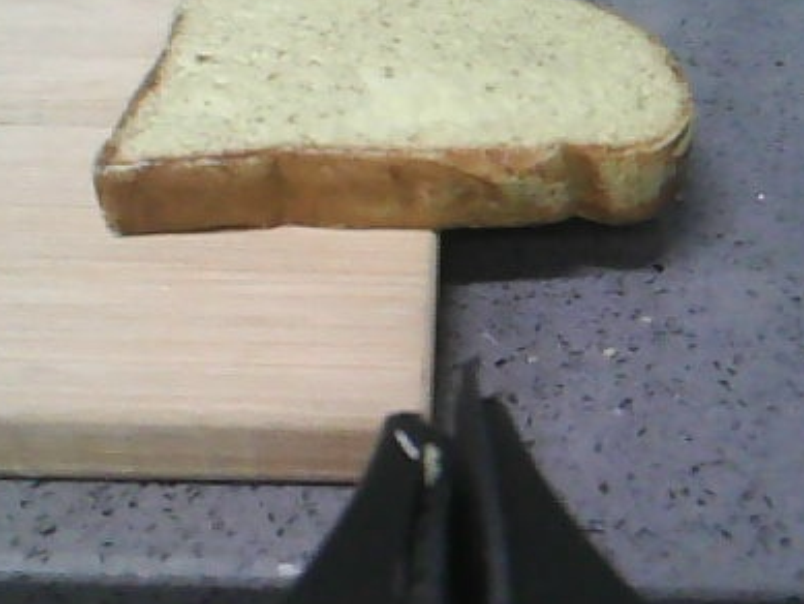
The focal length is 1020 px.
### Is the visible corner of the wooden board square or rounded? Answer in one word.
Square

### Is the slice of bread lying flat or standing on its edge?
The slice of bread is lying flat.

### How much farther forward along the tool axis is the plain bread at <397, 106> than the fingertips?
14.6 cm

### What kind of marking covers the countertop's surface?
The countertop is covered with small dark and light speckles.

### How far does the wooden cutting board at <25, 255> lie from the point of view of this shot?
22.5 cm

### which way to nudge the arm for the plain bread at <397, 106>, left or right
left

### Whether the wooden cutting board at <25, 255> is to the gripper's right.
no

